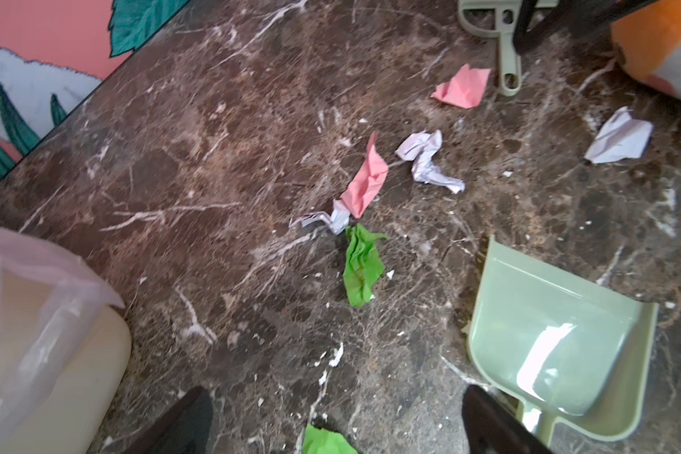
- How far is the pale-green plastic dustpan located at x=559, y=343 from the end of the gripper fingers? (in cm) Leave out the unit.
= 23.6
- how much left or right till im lined up with the green scrap located at x=365, y=267
(in cm)
= right: 3.1
- Along the direction of approach, how far does the green scrap located at x=365, y=267 lie ahead of the tips? (in cm) Leave out the unit.
= 15.5
